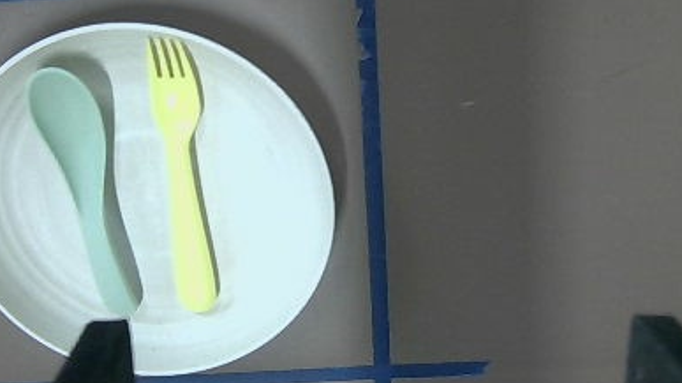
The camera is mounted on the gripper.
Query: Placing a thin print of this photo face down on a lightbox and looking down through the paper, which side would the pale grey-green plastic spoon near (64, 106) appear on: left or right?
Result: right
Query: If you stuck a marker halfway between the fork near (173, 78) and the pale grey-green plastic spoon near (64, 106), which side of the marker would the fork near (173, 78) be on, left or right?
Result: right
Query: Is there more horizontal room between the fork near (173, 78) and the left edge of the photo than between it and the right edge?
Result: no
